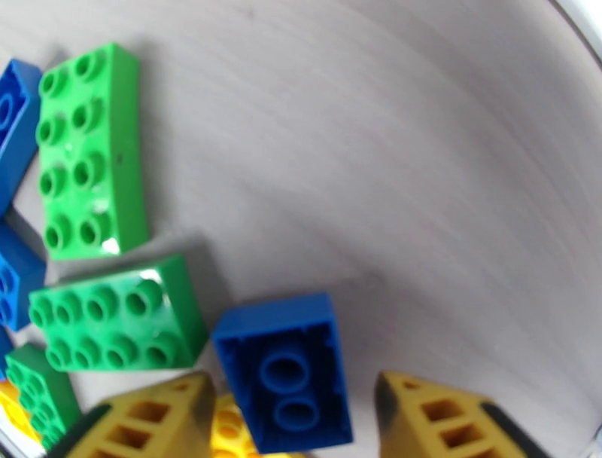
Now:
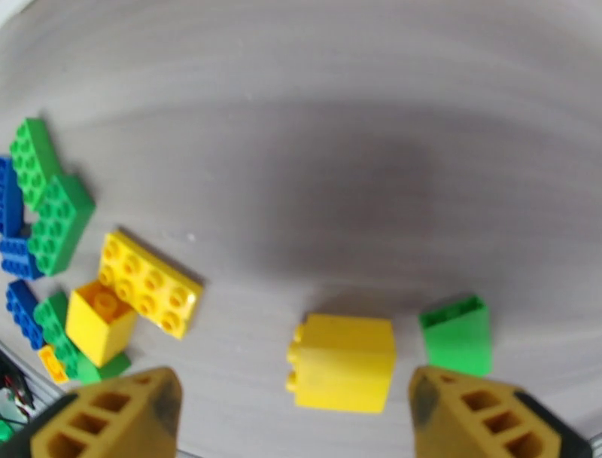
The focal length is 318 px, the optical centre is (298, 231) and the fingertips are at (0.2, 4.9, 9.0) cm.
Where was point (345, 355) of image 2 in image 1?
out of view
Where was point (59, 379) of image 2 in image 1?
[26, 432]
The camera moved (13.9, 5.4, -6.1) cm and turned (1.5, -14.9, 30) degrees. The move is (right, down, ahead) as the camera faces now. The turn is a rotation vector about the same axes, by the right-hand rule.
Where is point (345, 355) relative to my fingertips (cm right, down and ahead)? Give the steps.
In image 1: out of view, so can't triangulate
Depth by eye ≈ 10.8 cm
Right of the camera ≈ 1.7 cm
Down from the camera ≈ 4.5 cm
From the fingertips = (right, down, depth) - fingertips = (1.7, 4.5, 10.8) - (0.2, 4.9, 9.0) = (1.5, -0.4, 1.8) cm
Would closing now pinch that exact spot? no
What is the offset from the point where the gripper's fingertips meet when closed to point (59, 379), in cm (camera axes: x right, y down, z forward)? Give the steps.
In image 1: (26, 432)
Lens distortion: too large to triangulate
Depth by eye ≈ 17.2 cm
Right of the camera ≈ -19.5 cm
Down from the camera ≈ 12.1 cm
From the fingertips = (right, down, depth) - fingertips = (-19.5, 12.1, 17.2) - (0.2, 4.9, 9.0) = (-19.7, 7.2, 8.2) cm
Would closing now pinch that exact spot? no
